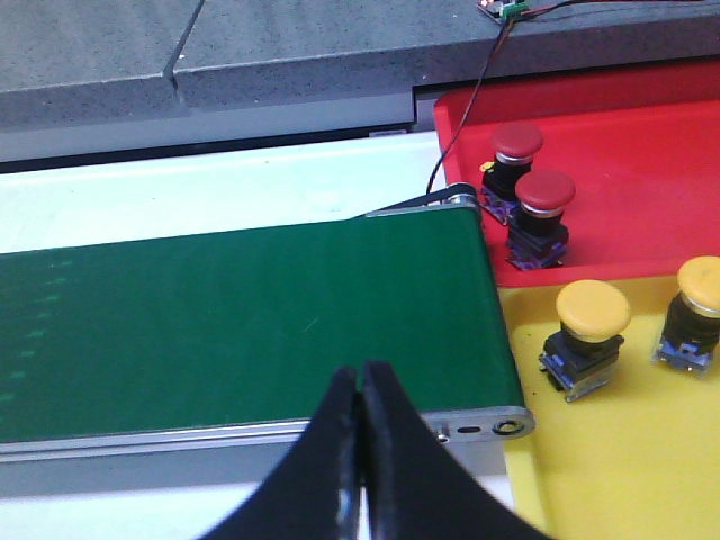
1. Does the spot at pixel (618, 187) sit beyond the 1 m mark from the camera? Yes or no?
No
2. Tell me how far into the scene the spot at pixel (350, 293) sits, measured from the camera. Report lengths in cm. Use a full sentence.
Seen from the camera, the spot at pixel (350, 293) lies at a depth of 33.9 cm.
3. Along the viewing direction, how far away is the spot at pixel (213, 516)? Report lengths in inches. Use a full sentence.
The spot at pixel (213, 516) has a depth from the camera of 12.9 in.
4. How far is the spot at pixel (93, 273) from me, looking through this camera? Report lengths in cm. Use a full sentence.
The spot at pixel (93, 273) has a depth from the camera of 37.9 cm.
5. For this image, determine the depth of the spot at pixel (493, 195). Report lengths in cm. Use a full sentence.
In this image, the depth of the spot at pixel (493, 195) is roughly 44.3 cm.
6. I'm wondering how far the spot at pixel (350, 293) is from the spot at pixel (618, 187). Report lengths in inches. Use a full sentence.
Measured in 3D, the distance from the spot at pixel (618, 187) to the spot at pixel (350, 293) is 10.4 in.
